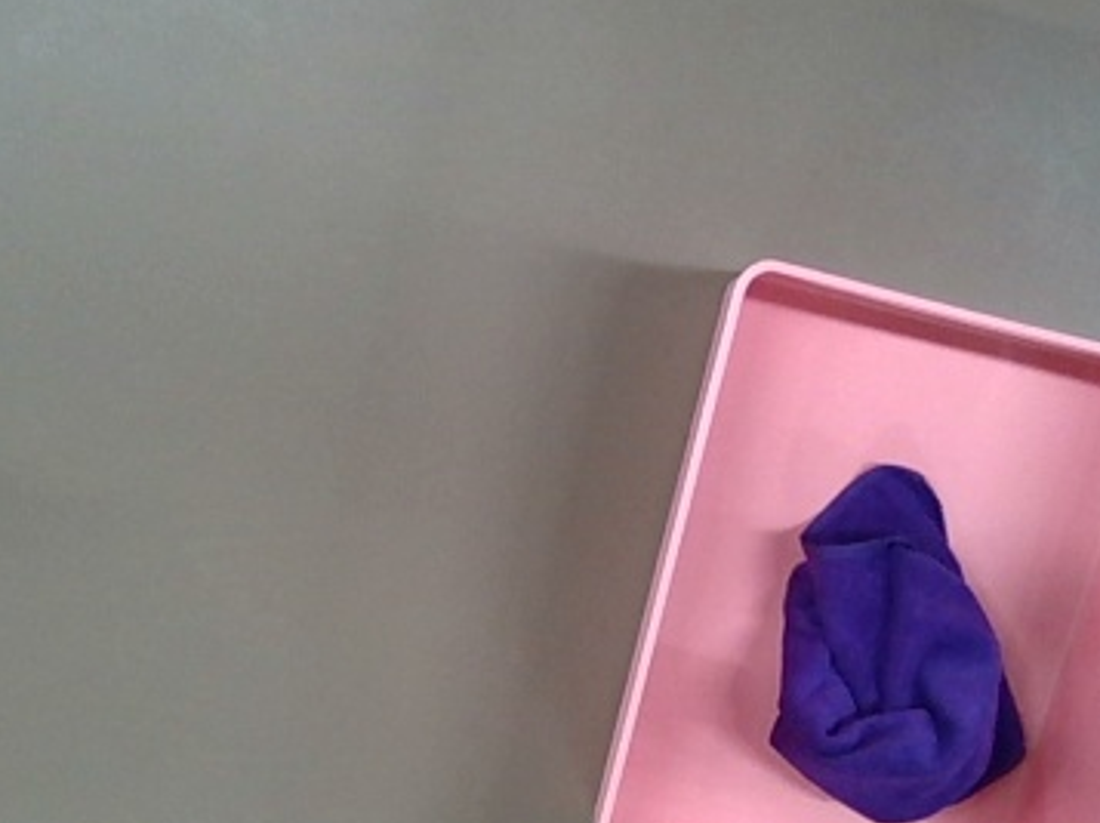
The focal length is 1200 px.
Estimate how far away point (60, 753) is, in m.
0.62
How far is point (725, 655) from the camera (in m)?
0.62
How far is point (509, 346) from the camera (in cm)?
58.2
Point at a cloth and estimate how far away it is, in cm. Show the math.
Location: (888, 691)
Opposite edges: (812, 522), (935, 812)
Span in the image = √((935 − 812)² + (812 − 522)²) = 315 px
Physical span ≈ 15.2 cm
Depth = focal length × physical span ÷ span in the image = 1200 × 15.2 ÷ 315 = 57.9 cm
